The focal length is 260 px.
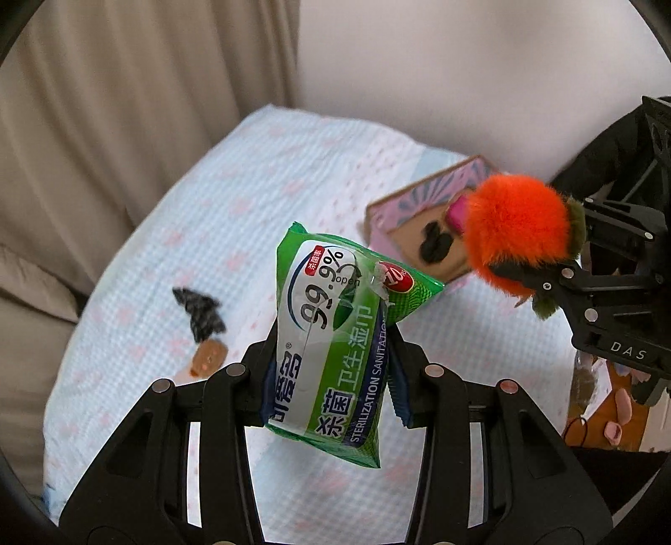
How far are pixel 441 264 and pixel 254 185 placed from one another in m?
0.481

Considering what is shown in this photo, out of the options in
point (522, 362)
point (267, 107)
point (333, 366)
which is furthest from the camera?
point (267, 107)

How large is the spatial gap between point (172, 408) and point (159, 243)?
0.621 metres

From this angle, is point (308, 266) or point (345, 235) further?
point (345, 235)

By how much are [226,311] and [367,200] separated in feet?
1.307

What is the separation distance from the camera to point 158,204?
22.76 inches

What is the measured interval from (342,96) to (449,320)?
81.1 centimetres

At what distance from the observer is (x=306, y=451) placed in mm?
347

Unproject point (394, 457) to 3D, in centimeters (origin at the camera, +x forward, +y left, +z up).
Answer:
(32.5, -9.5, -31.0)

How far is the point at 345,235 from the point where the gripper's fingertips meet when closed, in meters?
0.430

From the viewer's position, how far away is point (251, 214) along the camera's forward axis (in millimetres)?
587

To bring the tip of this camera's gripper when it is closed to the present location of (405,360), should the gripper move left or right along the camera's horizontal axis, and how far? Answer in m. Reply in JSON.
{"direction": "right", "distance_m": 0.026}

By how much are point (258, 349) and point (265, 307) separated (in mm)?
412

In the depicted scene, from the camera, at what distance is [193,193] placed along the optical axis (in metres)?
0.597

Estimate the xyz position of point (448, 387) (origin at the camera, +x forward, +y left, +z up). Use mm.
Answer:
(69, -36, -38)

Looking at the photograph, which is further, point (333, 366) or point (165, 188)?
point (165, 188)

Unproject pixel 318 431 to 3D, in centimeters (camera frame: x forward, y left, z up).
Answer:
(8.0, 0.6, -6.0)

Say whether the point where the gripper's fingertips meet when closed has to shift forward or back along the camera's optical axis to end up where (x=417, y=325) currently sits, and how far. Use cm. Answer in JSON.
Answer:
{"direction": "forward", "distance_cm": 30.9}

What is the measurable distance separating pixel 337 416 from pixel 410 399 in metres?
0.028

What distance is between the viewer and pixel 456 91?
569 mm

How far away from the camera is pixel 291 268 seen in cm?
9.5

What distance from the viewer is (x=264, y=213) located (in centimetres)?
59.1

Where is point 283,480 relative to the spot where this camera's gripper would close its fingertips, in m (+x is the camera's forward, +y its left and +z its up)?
(0.188, 0.087, -0.329)

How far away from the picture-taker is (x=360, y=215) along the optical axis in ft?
1.885

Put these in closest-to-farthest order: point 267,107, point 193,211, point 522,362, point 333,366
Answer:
point 333,366
point 522,362
point 193,211
point 267,107

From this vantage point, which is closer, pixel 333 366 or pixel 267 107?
pixel 333 366

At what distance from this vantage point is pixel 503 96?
0.493 m
